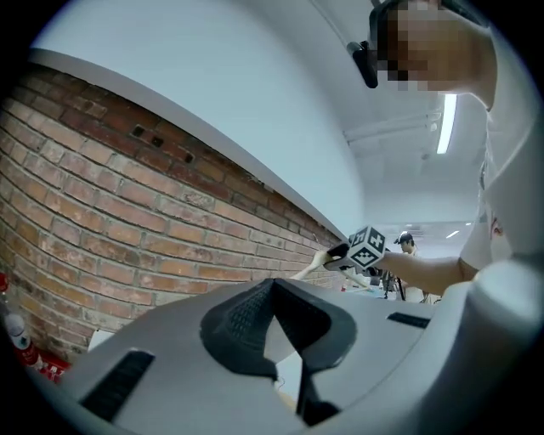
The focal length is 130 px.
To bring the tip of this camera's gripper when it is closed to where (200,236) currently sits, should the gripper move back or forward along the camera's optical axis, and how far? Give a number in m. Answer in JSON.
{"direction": "forward", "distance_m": 0.291}

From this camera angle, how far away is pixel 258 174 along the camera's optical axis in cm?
49.6

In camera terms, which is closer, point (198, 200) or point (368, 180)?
point (198, 200)

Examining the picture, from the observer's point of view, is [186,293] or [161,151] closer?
[161,151]

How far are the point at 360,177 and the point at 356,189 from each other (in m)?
0.806

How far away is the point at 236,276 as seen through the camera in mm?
491

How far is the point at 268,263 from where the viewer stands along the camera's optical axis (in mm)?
619

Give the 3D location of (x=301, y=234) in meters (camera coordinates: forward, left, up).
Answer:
(0.836, -0.196, -0.113)

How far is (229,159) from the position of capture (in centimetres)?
47.7

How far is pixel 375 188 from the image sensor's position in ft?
8.222

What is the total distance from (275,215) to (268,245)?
0.158 metres

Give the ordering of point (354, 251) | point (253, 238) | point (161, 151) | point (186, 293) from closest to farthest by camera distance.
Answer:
point (354, 251)
point (161, 151)
point (186, 293)
point (253, 238)

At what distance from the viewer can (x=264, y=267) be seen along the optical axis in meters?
0.601

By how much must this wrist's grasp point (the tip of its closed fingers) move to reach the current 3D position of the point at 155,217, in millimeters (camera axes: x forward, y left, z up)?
(194, 348, 54)

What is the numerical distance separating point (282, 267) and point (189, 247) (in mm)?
495

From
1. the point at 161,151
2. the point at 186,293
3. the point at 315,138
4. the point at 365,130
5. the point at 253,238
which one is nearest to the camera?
the point at 161,151

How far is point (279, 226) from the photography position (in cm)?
68.1

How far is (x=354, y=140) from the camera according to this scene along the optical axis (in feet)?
4.887

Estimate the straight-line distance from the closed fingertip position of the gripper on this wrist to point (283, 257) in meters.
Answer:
0.621

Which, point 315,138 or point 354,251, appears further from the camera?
point 315,138

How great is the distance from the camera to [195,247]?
15.24 inches

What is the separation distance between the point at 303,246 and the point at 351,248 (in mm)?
577

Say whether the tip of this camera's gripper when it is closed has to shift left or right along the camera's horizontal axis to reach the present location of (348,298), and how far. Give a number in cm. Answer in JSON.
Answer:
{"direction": "right", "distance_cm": 4.4}

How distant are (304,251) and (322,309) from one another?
85.3cm

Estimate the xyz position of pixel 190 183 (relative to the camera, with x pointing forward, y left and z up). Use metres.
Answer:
(0.379, 0.268, 0.110)

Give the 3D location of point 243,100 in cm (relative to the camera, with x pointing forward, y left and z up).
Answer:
(35.5, 9.9, 41.0)

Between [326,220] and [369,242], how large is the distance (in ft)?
2.000
